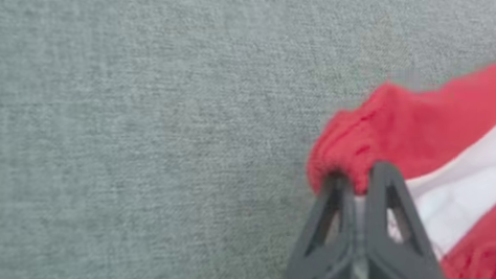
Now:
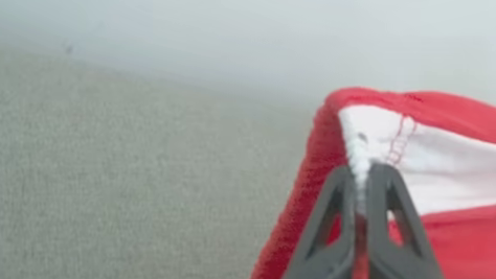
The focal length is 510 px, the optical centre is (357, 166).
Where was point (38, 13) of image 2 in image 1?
out of view
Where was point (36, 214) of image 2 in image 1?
out of view
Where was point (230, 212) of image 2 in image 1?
out of view
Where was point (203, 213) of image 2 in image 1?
out of view
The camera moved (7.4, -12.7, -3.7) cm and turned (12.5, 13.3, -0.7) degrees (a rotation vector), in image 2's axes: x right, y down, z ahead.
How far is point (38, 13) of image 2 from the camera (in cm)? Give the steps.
Match in image 1: out of view, so can't triangulate
Depth: about 48.8 cm
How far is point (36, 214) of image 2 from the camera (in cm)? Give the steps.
Match in image 1: out of view, so can't triangulate
Depth: about 28.6 cm
